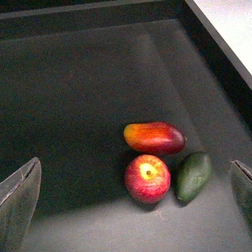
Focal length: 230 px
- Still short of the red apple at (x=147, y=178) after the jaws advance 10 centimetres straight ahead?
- Yes
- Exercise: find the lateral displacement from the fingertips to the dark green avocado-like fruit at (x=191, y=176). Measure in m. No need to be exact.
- 0.13 metres to the right
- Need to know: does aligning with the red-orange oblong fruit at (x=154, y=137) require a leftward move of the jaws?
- No
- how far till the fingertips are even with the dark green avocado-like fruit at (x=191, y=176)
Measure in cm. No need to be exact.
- 22 centimetres
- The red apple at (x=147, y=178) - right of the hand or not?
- Yes
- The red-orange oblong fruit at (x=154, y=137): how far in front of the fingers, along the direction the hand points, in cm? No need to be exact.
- 30 centimetres
